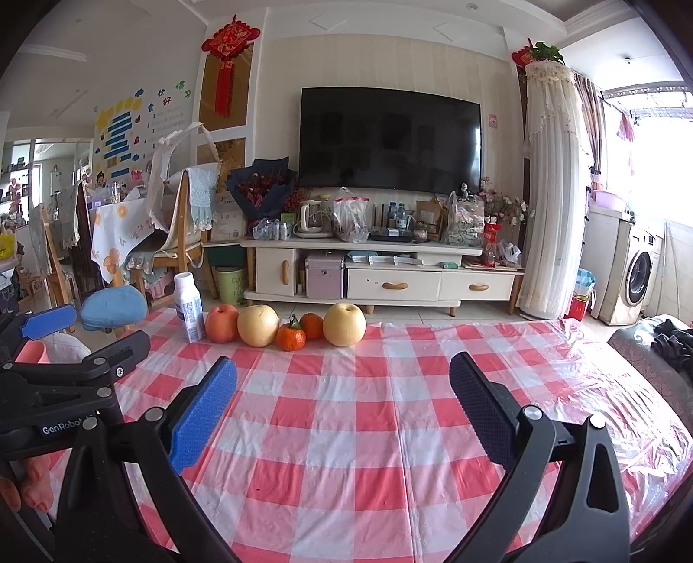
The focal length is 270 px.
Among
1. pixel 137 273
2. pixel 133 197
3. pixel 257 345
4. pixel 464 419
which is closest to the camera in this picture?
pixel 464 419

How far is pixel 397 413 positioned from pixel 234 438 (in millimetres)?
216

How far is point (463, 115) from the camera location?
1.393m

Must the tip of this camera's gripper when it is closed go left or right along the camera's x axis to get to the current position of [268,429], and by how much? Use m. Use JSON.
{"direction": "left", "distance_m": 0.094}

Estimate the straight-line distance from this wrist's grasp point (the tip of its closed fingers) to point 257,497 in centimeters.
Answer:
21.3

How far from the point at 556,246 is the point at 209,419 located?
72.19 inches

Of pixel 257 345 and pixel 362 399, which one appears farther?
pixel 257 345

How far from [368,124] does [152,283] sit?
5.799 feet

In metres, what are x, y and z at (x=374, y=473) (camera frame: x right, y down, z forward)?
(0.035, 0.207, 0.233)

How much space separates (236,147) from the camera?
5.168 feet

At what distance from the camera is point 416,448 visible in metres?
0.264

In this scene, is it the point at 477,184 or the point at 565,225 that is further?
the point at 477,184

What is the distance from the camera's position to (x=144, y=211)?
1187mm

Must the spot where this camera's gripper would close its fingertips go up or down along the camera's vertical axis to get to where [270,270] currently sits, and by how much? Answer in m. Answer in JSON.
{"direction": "up", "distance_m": 0.111}

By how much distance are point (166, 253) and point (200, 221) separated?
10.93 inches

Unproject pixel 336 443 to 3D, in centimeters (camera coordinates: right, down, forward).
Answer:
(-0.7, 19.2, 27.5)

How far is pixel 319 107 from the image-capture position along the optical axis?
1436 mm

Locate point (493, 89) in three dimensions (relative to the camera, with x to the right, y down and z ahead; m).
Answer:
(1.113, -1.425, 1.327)

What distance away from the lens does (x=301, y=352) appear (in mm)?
461

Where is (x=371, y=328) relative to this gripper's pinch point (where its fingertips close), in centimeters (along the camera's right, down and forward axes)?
(6.0, 6.1, 42.1)

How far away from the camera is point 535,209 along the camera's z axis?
1.333m

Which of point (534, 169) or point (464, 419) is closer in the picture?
point (464, 419)

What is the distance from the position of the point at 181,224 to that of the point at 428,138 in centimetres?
158.7

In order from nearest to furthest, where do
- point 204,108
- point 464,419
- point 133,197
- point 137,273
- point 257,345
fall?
point 464,419
point 257,345
point 133,197
point 137,273
point 204,108

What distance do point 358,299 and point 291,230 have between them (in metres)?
0.565

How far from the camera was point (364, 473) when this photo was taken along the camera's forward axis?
0.234 m

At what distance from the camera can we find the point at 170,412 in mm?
67
